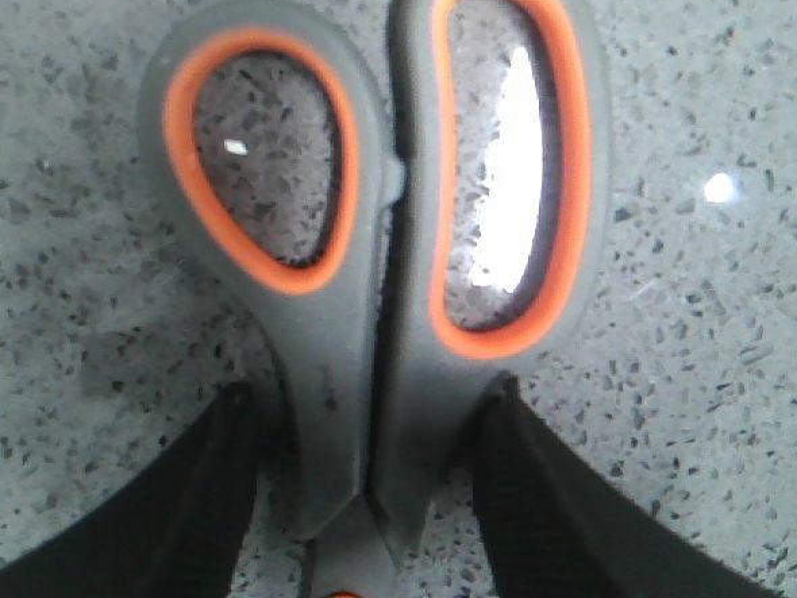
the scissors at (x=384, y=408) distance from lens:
11.7 centimeters
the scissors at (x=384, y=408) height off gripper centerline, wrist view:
up by 0.4 centimeters
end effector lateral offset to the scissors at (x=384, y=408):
right by 0.3 centimeters
